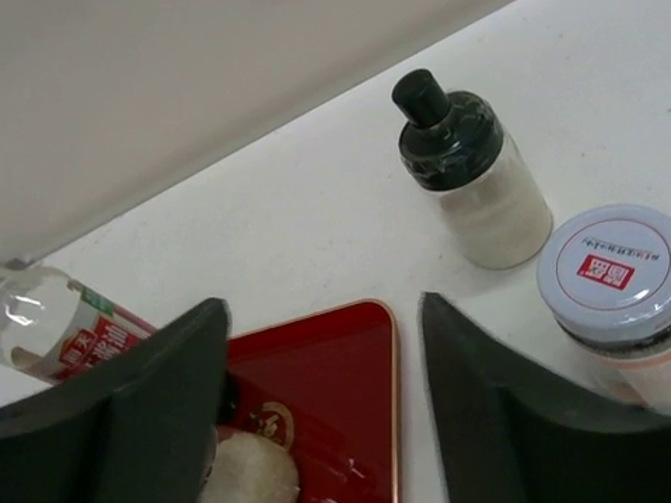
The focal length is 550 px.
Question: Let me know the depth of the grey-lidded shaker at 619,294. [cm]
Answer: It's roughly 21.8 centimetres from the lens.

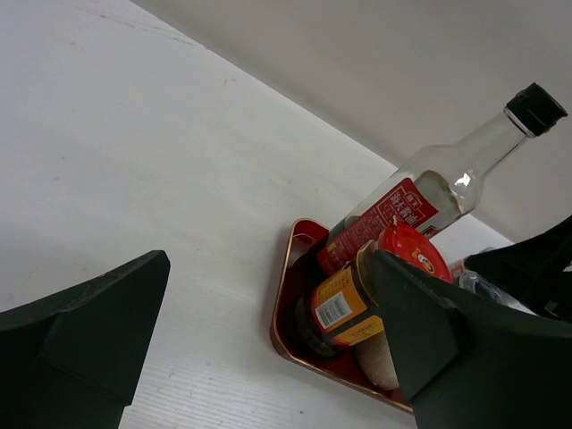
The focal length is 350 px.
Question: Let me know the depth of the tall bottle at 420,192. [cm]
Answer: It's roughly 26.6 centimetres from the lens.

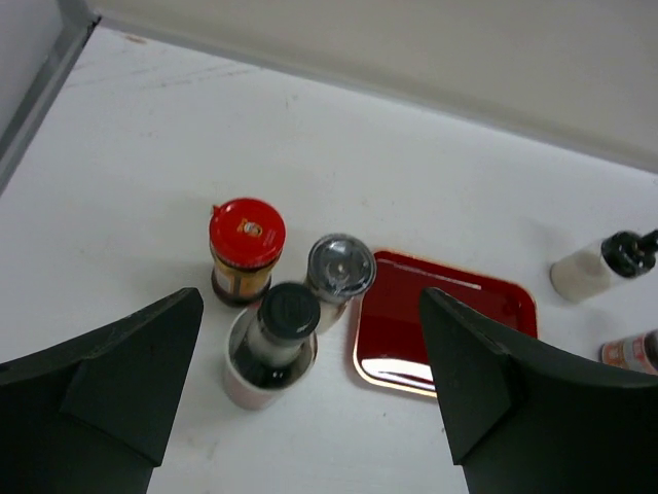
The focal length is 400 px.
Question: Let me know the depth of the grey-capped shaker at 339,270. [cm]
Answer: It's roughly 35.3 centimetres from the lens.

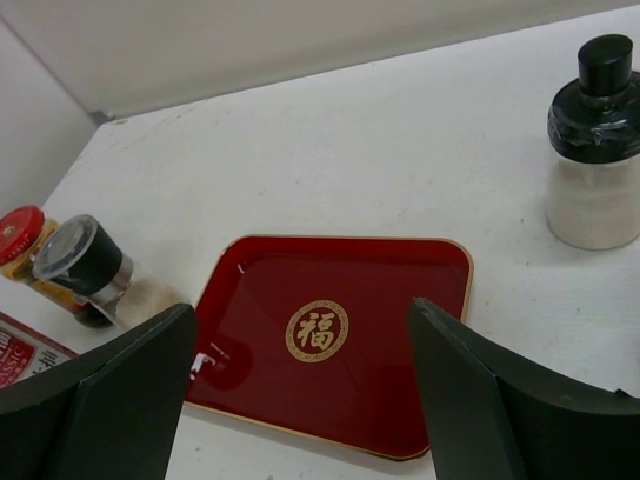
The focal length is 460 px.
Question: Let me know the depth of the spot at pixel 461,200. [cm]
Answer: It's roughly 40.2 centimetres from the lens.

